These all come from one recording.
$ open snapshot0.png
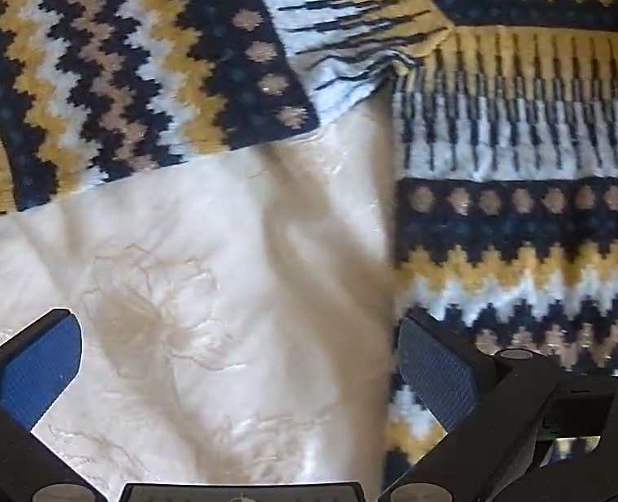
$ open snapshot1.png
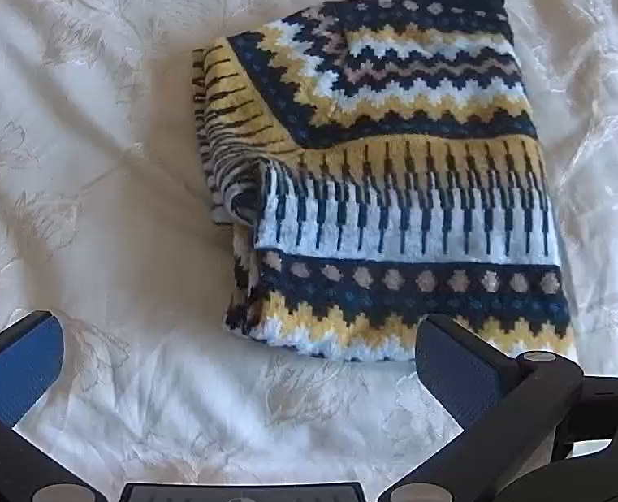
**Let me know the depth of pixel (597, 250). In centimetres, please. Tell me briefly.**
In camera coordinates, pixel (597, 250) has a depth of 35 cm.

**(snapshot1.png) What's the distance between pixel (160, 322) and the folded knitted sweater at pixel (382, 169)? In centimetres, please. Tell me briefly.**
The distance from pixel (160, 322) to the folded knitted sweater at pixel (382, 169) is 15 cm.

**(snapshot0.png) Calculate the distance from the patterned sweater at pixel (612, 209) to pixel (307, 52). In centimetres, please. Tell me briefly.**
The patterned sweater at pixel (612, 209) and pixel (307, 52) sit about 16 cm from each other.

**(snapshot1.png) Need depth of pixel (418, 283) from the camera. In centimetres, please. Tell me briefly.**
Looking through the camera, pixel (418, 283) is about 32 cm away.

